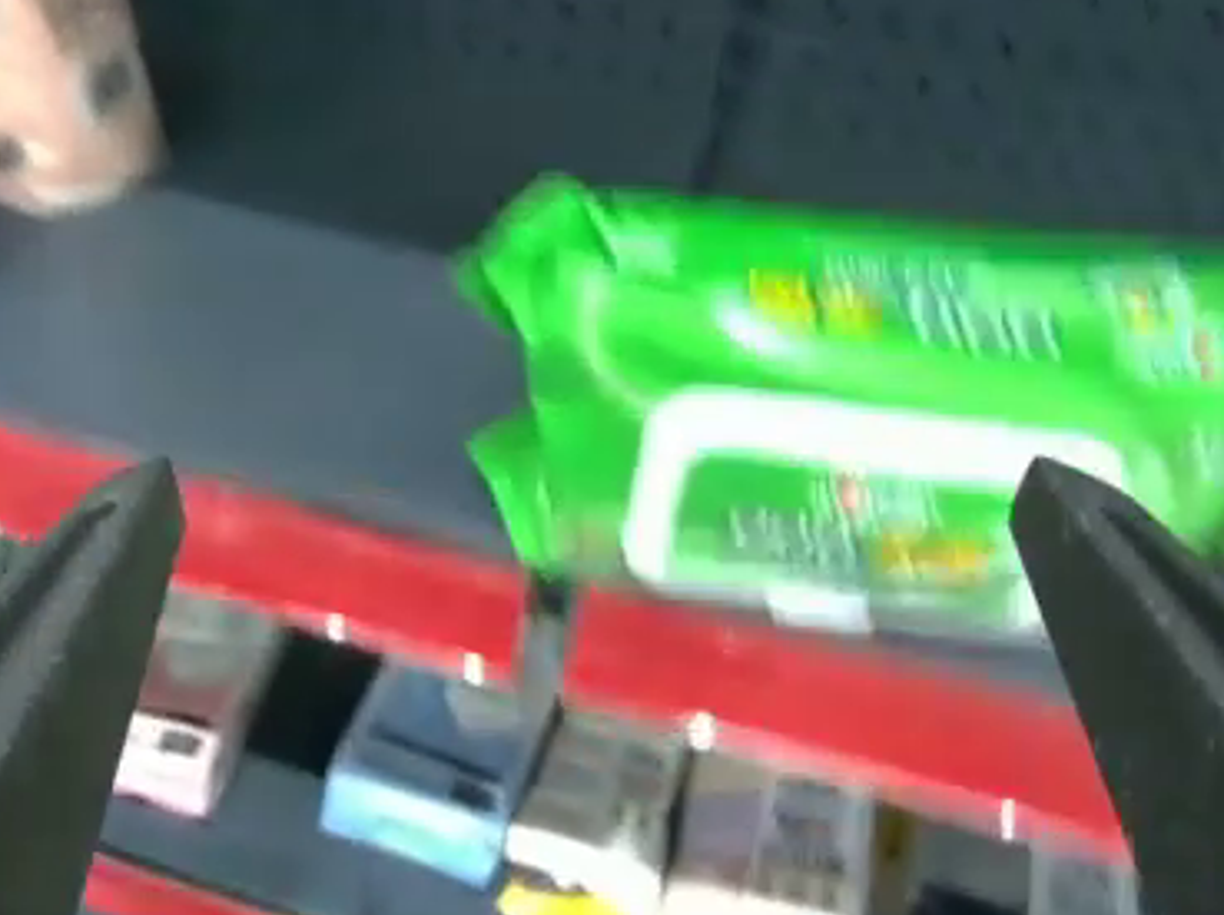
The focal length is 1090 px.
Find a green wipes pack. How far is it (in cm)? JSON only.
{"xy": [811, 372], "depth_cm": 25.8}
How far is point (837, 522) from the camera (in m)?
0.287
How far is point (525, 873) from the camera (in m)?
0.711
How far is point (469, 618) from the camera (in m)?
0.352
